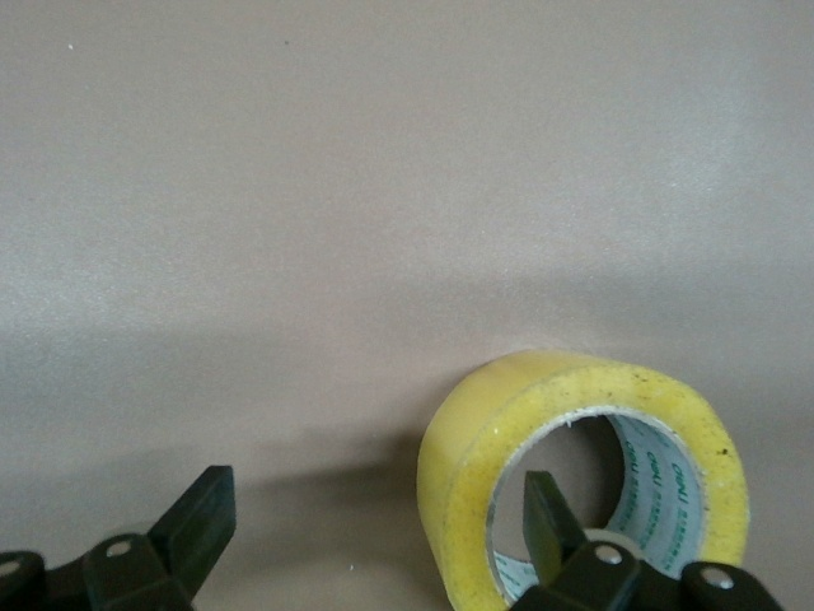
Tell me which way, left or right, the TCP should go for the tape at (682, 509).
Pretty sure it's right.
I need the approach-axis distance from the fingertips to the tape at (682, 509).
0.9 centimeters more.
